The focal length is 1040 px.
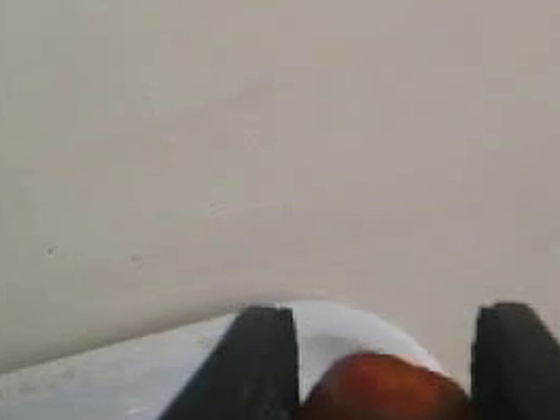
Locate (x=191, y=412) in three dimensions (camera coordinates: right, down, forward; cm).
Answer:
(-0.7, 1.7, 9.5)

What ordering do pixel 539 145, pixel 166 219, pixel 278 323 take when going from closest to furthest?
pixel 278 323
pixel 539 145
pixel 166 219

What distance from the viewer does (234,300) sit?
0.226 meters

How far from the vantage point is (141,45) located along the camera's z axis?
8.99 inches

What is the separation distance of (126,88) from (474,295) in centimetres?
8.7

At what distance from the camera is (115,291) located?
0.765ft

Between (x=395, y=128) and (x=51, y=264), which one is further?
(x=51, y=264)

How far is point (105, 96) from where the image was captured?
0.231 metres

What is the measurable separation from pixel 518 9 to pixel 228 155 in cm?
6.8

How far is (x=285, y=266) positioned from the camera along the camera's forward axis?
0.222 m

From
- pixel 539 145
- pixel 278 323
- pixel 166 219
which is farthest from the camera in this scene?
pixel 166 219

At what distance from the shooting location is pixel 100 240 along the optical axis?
234 mm

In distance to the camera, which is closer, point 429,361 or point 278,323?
point 278,323

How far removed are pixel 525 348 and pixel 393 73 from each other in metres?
0.118

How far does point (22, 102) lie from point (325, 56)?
70 millimetres

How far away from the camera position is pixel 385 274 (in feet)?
0.709

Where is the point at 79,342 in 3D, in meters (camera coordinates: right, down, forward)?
(-0.043, 0.028, 0.236)

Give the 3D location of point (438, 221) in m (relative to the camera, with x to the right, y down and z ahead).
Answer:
(0.032, 0.002, 0.212)

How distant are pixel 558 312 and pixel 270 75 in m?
0.077

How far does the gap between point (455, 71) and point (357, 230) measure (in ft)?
0.127

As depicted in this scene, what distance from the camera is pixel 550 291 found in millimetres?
207

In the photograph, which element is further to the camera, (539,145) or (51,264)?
(51,264)

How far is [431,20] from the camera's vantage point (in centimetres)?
21.0
